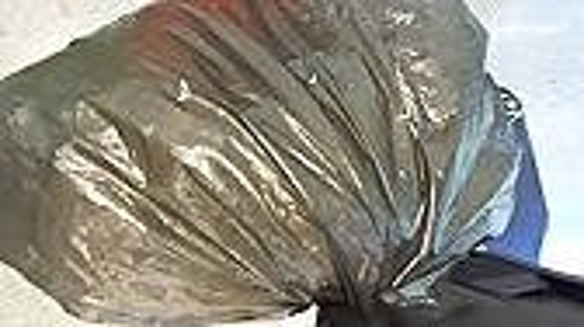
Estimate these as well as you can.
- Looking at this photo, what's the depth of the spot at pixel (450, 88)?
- 13.4 centimetres
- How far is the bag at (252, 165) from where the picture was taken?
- 12.4 centimetres
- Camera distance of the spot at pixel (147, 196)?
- 12.9 centimetres
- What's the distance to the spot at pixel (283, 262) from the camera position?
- 12.6 centimetres
